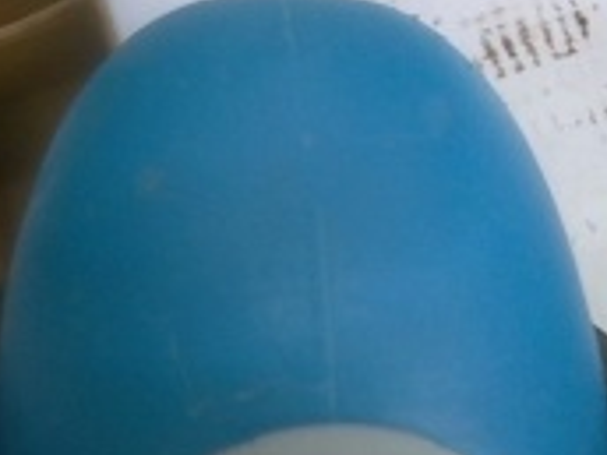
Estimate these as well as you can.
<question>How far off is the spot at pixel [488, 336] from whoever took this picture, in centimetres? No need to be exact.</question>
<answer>7 centimetres.</answer>
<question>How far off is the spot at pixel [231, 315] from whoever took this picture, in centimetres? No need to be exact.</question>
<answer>7 centimetres.</answer>
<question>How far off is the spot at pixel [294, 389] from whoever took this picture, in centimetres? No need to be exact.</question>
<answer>6 centimetres.</answer>
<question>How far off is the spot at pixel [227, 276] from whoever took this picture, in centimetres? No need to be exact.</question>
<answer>7 centimetres.</answer>
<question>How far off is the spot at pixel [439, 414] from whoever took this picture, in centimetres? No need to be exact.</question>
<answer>7 centimetres.</answer>
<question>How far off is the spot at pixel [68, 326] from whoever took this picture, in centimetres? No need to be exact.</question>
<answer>7 centimetres.</answer>
